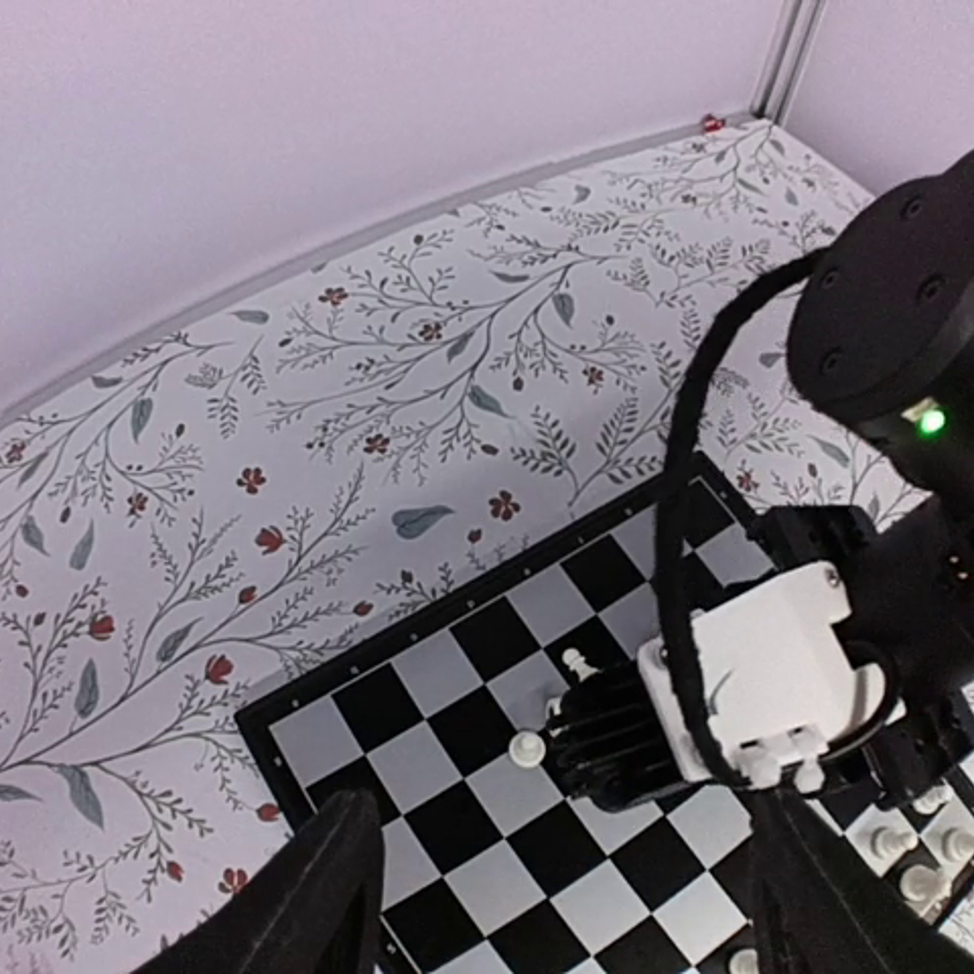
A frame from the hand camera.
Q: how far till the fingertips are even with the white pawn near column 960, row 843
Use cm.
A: 10.9 cm.
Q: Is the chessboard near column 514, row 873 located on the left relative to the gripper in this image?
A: Yep.
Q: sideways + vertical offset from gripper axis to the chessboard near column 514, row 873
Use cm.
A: 2.2 cm to the left; 17.5 cm down.
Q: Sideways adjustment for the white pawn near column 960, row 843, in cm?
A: 19.9 cm to the right.
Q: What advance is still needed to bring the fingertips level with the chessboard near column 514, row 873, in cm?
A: 10.0 cm.
